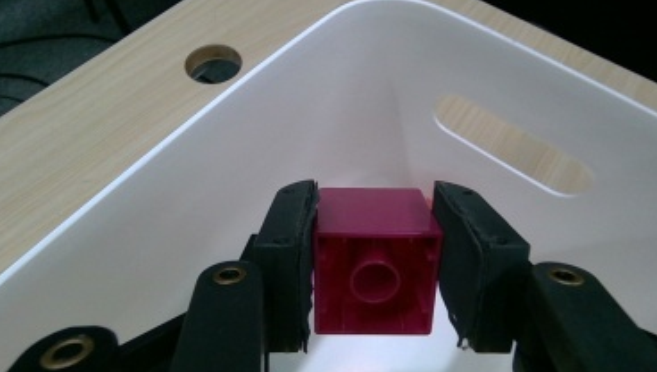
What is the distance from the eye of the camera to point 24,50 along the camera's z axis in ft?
3.986

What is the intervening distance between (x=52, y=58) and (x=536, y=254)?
1437 mm

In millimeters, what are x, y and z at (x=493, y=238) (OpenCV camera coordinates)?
(32, 10, 73)

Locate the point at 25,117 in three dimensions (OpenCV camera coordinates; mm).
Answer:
(-236, -53, 310)

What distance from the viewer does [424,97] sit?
0.202 meters

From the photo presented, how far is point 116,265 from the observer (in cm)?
13.4

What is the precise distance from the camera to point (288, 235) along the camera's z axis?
0.253 feet

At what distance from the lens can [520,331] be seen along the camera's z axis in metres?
0.071

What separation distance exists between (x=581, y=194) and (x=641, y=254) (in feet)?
0.119

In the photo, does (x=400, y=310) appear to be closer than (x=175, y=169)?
Yes

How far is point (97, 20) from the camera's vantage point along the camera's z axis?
1.279 metres

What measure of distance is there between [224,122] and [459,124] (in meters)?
0.240

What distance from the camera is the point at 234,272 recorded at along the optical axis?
7.1cm

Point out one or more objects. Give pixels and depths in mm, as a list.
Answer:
- magenta brick (375, 258): 87 mm

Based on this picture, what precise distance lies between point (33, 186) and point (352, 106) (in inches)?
9.31

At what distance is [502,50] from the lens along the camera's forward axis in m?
0.159

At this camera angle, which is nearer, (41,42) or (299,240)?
(299,240)
